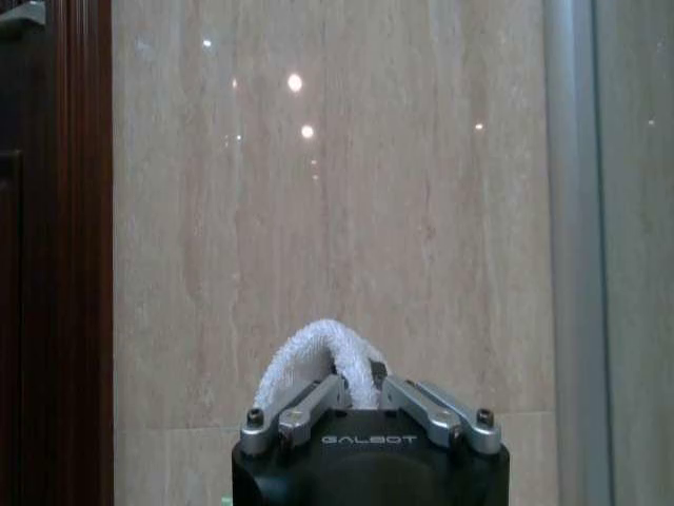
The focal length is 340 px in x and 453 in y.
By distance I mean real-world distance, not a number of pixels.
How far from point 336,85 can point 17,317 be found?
502 mm

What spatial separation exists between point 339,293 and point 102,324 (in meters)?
0.256

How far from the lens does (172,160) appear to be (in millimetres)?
385

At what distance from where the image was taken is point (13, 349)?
0.471 metres

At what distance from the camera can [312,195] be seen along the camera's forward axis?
38.8 cm

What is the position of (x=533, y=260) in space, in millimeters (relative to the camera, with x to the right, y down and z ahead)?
(219, 1, 392)

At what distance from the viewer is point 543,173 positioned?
1.303ft

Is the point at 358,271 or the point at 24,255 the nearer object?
the point at 358,271

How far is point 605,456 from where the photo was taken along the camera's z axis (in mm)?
338

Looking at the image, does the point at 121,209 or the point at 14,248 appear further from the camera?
the point at 14,248

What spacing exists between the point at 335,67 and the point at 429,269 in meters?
0.204

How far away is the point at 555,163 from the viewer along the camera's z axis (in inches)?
15.15

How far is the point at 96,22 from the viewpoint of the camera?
0.371 m

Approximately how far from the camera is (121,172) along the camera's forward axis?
0.382 metres

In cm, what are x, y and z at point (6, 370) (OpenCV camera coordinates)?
(-46.5, 11.5, 46.9)

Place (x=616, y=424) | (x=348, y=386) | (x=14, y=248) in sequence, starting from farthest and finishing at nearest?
(x=14, y=248) > (x=616, y=424) > (x=348, y=386)

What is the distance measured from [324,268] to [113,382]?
25.1cm

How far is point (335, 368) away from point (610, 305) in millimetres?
328

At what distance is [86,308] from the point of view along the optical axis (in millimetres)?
356

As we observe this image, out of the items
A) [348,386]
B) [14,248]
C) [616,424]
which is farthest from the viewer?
[14,248]

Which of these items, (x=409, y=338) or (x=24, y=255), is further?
(x=24, y=255)

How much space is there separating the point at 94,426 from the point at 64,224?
16.5 cm

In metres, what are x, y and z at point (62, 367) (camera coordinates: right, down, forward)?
(-0.296, 0.085, 0.357)
